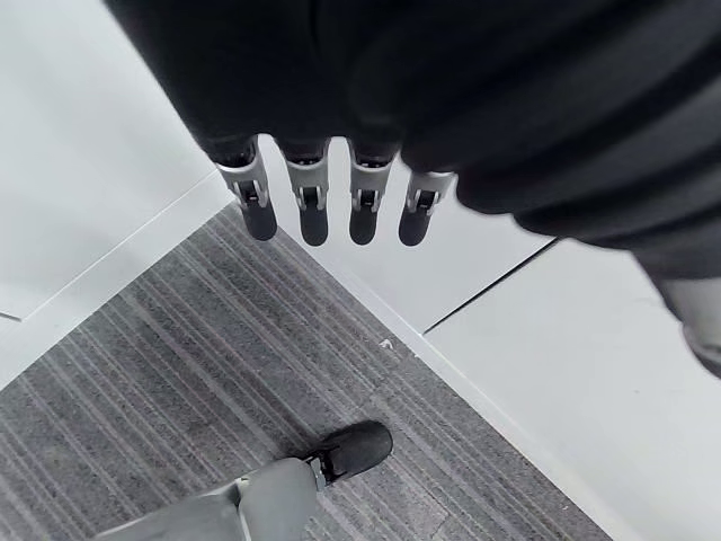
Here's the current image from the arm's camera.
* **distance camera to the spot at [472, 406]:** 57.7cm
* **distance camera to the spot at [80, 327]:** 58.8cm
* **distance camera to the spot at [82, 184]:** 41.0cm
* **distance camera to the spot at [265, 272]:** 62.9cm
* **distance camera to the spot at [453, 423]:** 57.7cm
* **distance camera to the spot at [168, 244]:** 60.3cm
